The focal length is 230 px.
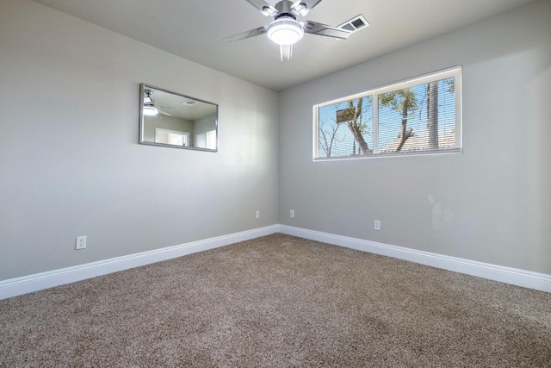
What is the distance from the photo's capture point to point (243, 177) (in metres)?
3.77

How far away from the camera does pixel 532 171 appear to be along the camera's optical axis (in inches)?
82.4

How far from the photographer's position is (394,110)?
2965mm

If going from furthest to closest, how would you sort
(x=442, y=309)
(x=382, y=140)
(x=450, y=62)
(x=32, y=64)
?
(x=382, y=140), (x=450, y=62), (x=32, y=64), (x=442, y=309)

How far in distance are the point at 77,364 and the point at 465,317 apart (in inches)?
95.6

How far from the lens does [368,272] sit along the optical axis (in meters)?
2.44

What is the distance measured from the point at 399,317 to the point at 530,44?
8.78 feet

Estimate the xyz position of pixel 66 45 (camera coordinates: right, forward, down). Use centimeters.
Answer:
(-200, 221, -133)

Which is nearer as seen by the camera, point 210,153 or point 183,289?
point 183,289

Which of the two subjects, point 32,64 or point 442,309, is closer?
point 442,309

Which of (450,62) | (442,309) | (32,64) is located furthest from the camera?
(450,62)

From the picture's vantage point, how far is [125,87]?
2.56m

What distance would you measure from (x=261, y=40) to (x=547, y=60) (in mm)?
2669

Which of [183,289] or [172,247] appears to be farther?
[172,247]

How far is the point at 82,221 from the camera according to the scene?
7.52ft

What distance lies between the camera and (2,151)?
193 centimetres

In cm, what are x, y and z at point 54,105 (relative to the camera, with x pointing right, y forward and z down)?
(-206, 215, -73)

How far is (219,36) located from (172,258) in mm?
2663

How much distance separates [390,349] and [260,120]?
3511 millimetres

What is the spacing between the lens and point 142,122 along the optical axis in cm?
266

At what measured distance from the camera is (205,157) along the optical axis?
10.7 feet

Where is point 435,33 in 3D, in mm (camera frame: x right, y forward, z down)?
(1729, 2498, -1631)

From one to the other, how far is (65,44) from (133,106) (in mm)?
734
